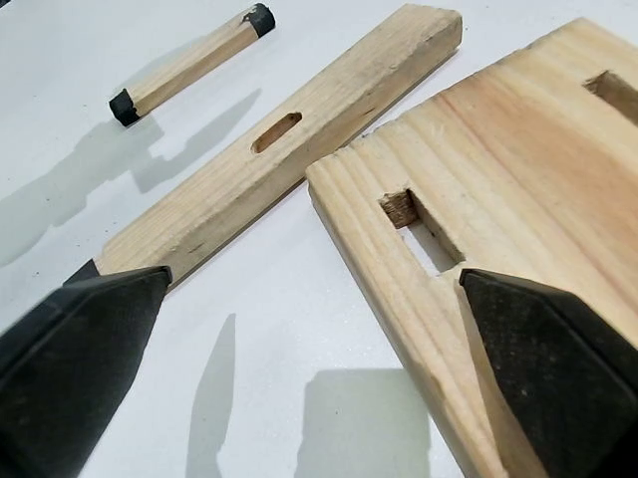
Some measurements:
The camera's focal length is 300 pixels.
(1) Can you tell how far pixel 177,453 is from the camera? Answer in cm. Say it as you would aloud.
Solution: Twelve centimetres
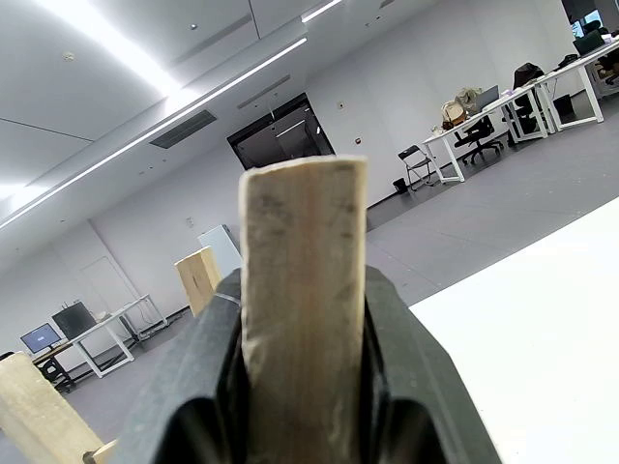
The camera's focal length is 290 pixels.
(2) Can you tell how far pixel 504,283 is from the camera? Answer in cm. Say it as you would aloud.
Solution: Forty centimetres
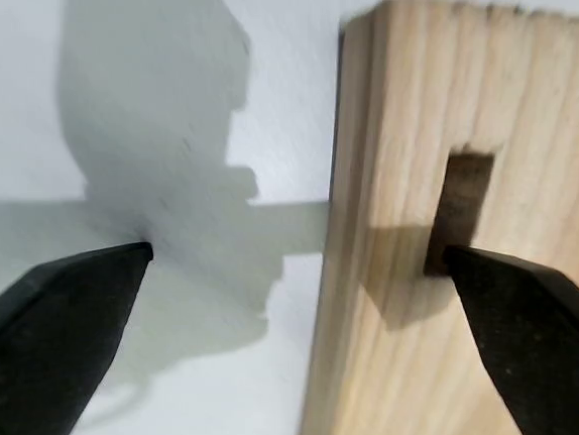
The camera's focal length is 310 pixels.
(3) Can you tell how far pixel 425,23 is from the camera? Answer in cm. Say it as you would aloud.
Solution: Seven centimetres
